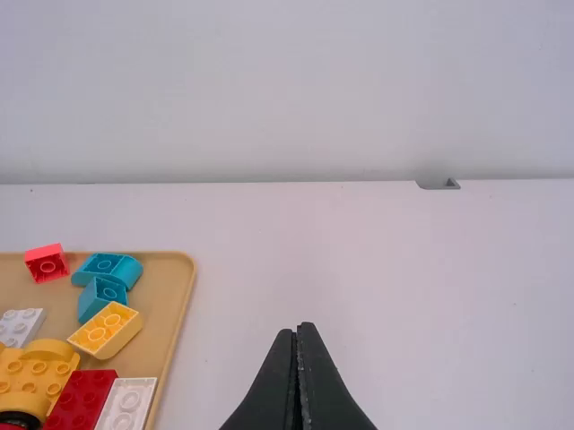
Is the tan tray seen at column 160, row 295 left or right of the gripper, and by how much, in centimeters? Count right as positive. -13.7
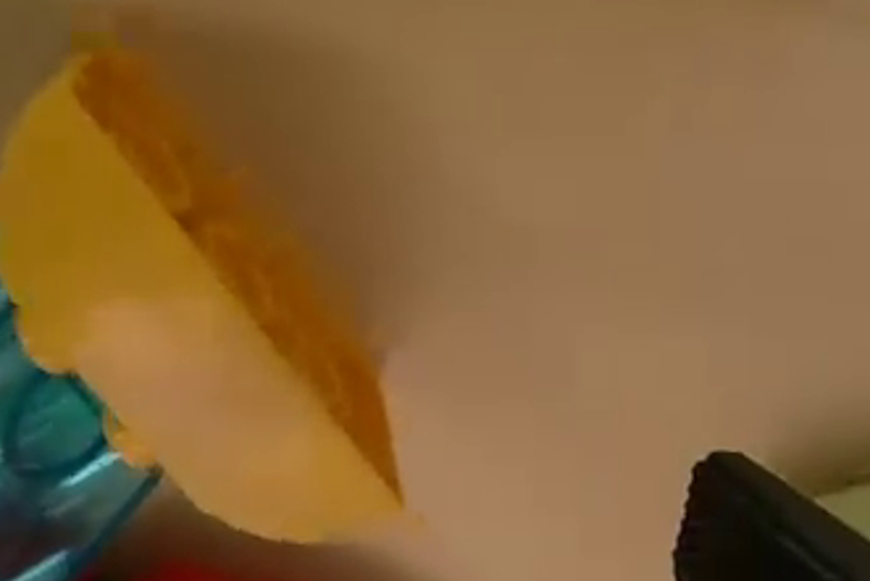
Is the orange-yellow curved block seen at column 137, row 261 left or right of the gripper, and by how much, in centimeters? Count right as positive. -1.9
